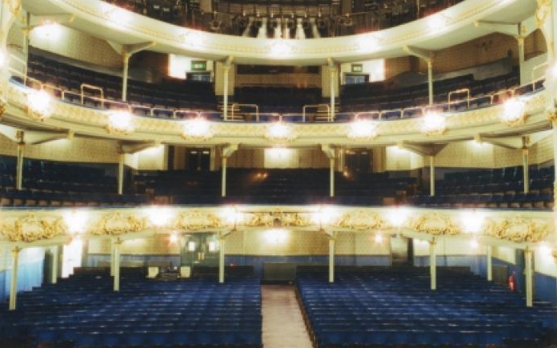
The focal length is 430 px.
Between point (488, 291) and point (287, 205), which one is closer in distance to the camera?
point (488, 291)

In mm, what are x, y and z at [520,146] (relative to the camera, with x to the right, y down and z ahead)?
(9618, -1083, 16412)

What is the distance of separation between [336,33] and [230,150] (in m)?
7.70

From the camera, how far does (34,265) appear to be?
17979 mm

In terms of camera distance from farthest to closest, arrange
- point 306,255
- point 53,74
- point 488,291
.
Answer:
point 306,255 → point 53,74 → point 488,291

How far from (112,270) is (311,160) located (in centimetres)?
1126

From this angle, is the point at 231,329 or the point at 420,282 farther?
the point at 420,282

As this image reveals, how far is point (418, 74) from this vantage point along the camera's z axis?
2215 cm

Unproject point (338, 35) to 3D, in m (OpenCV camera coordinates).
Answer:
(2.93, -6.67, 20.56)

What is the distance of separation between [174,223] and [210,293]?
11.4 feet

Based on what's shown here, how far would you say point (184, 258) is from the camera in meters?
21.9

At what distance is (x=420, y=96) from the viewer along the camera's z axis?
20.4m

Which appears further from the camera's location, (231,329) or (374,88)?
(374,88)

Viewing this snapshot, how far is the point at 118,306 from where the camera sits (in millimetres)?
13387

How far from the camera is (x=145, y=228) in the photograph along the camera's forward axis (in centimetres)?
1693

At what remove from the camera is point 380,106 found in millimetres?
20608

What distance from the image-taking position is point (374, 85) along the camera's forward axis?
904 inches

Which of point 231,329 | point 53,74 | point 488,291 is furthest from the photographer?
point 53,74

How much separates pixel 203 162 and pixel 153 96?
4493 mm

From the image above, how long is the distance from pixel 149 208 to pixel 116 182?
4340 mm

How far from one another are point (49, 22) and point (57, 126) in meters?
4.08

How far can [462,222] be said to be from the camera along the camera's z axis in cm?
1423

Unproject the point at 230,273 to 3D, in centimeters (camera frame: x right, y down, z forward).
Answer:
(-237, 492, 2149)
